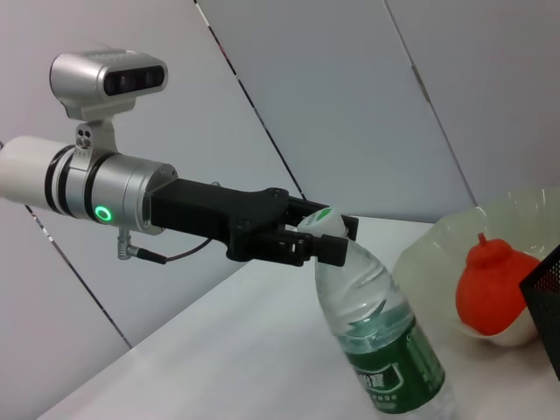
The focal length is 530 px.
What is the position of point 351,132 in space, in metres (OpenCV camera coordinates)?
(0.095, -0.115, 0.770)

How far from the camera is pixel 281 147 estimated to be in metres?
0.967

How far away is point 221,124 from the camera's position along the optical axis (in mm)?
932

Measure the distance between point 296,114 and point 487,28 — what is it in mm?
397

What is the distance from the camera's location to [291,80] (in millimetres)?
814

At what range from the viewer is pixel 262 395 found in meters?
0.562

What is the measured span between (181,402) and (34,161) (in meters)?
0.365

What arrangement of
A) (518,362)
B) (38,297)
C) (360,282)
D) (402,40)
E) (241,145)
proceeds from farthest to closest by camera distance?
1. (241,145)
2. (38,297)
3. (402,40)
4. (518,362)
5. (360,282)

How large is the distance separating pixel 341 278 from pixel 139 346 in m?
0.583

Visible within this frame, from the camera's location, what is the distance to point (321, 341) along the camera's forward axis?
1.967 ft

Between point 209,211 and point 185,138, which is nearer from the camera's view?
point 209,211

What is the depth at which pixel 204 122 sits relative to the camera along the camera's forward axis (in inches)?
36.13

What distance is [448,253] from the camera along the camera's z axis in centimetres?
55.2

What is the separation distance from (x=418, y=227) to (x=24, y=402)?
0.651 meters

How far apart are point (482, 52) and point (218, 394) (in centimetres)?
46.1

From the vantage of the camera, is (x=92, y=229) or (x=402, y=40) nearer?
(x=402, y=40)

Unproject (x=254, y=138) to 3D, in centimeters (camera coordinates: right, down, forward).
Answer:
(-5.8, -13.2, 96.0)

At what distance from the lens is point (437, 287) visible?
1.741 feet

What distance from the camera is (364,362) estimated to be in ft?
1.217

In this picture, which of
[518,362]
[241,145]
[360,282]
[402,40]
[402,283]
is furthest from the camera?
[241,145]

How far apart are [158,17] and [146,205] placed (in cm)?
59.4

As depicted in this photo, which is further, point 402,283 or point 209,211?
point 402,283

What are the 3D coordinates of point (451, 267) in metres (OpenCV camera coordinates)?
(0.170, 0.057, 0.546)
